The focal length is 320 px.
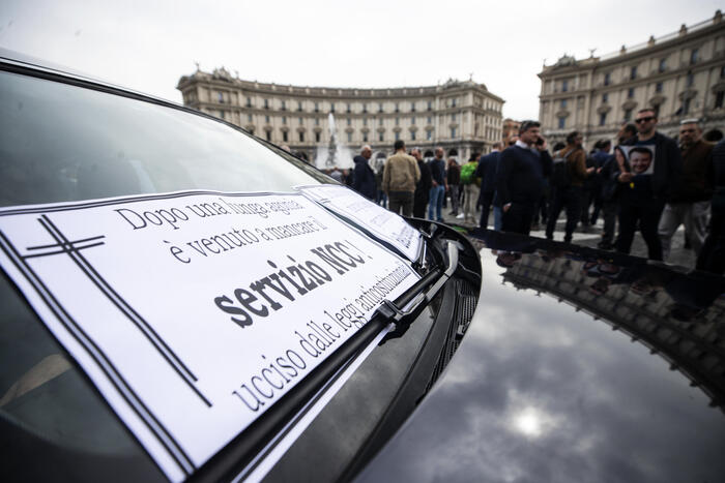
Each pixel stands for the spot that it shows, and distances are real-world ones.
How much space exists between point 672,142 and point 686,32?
157 feet

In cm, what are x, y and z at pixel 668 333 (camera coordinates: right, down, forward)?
(69, 21, 72)

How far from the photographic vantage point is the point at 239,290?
1.76 ft

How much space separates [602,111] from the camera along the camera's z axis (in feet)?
126

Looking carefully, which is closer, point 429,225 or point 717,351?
point 717,351

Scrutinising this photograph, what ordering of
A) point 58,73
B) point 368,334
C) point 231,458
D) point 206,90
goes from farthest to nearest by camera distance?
1. point 206,90
2. point 58,73
3. point 368,334
4. point 231,458

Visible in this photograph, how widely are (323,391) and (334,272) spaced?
0.29m

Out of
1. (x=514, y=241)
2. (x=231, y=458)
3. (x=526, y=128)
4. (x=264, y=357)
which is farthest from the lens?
(x=526, y=128)

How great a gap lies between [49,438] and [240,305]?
0.80 feet

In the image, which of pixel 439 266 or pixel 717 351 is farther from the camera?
pixel 439 266

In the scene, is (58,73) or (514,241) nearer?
(58,73)

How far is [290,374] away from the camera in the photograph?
45 cm

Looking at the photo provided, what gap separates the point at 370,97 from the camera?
51219 mm

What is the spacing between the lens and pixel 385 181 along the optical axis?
540 centimetres

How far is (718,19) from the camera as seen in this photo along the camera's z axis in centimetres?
3042

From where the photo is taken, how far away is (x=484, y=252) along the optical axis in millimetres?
1260

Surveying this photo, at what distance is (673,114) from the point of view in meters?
32.9

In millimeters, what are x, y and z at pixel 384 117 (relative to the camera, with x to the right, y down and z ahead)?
(3671, -20491, 52531)

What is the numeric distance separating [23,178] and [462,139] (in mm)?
56017

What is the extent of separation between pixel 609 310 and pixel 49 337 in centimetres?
110

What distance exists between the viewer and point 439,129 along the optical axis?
5231 centimetres

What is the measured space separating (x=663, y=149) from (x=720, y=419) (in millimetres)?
3386

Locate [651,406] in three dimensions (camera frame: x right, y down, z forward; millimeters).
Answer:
(463, 265, 510)
